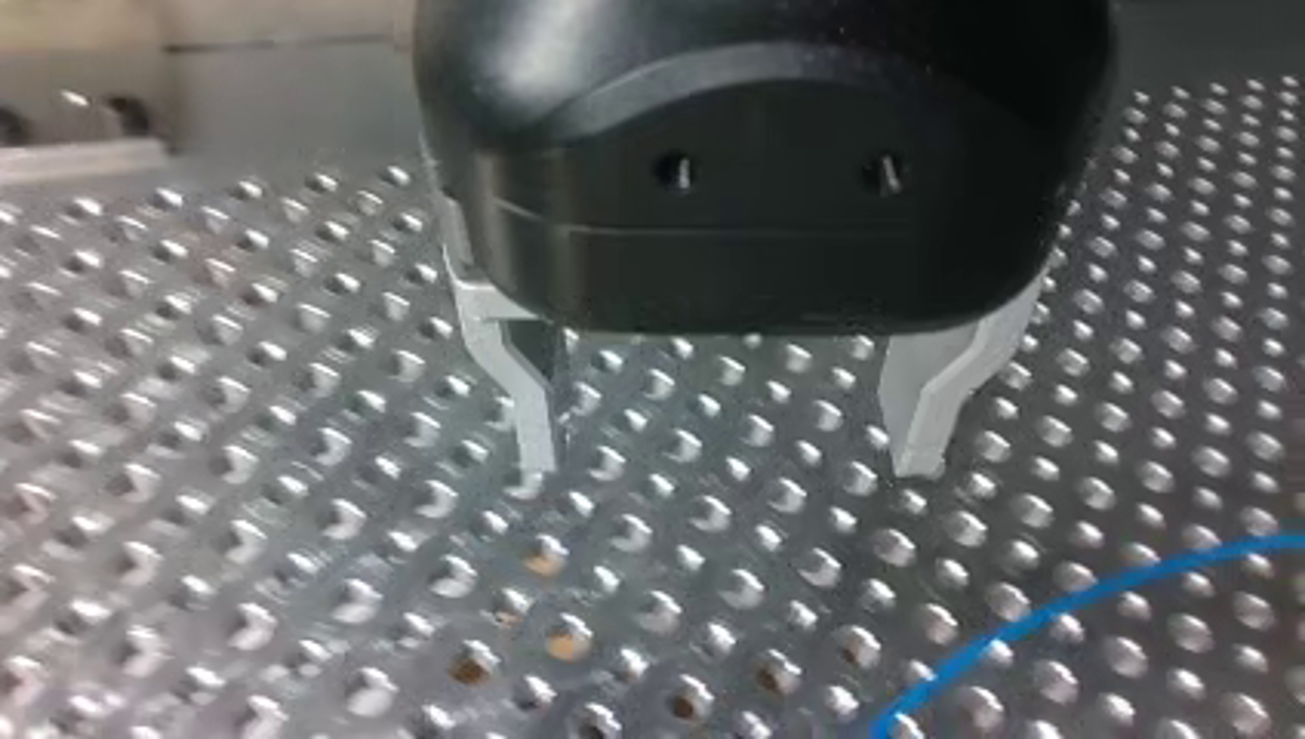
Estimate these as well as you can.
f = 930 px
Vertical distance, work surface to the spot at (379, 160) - 0 mm
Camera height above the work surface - 188 mm
